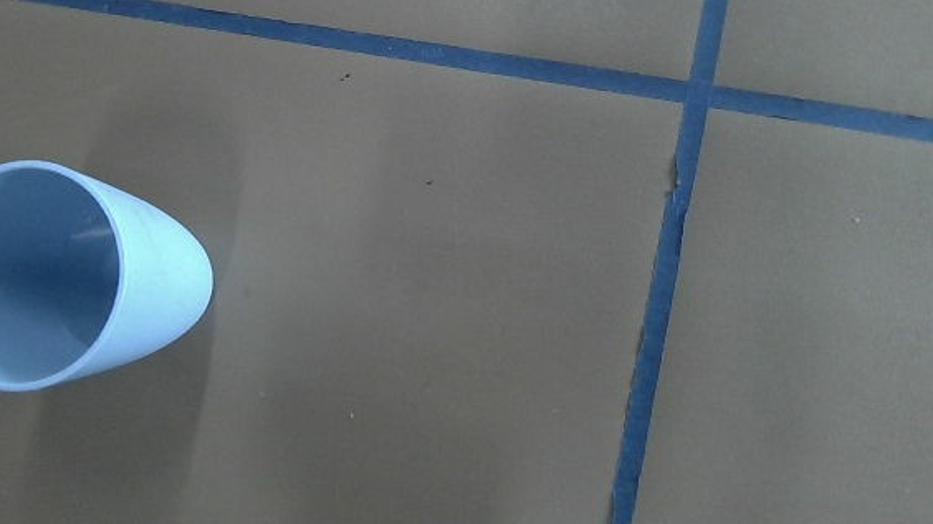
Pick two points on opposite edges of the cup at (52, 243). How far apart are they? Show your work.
Physical span ≈ 7.6 cm
Edges: (29, 161), (89, 374)
Span in the image = √((89 − 29)² + (374 − 161)²) = 221 px
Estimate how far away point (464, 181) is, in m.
0.347
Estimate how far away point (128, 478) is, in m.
0.356
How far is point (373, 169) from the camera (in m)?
0.353
